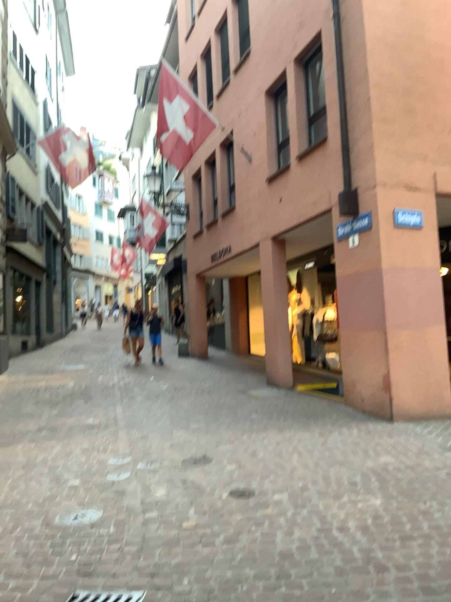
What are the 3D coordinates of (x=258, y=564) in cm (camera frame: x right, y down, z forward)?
(18, 142, 265)

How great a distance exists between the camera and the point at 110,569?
8.66 feet

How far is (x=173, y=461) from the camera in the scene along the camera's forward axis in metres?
4.41

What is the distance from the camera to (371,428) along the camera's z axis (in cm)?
476

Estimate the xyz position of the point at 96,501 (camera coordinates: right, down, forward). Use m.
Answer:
(-0.96, 1.54, 3.76)

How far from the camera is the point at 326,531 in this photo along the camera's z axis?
3016 millimetres

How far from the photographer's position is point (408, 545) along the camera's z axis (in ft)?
9.24

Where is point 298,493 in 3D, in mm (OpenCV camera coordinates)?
(538, 1452, 3668)

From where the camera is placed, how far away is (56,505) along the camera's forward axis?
3635 mm

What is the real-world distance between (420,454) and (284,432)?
1.27 m

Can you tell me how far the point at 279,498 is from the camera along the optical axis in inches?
142

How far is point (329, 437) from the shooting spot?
4.61m

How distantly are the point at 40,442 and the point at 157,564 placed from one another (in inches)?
103

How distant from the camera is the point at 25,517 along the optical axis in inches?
133
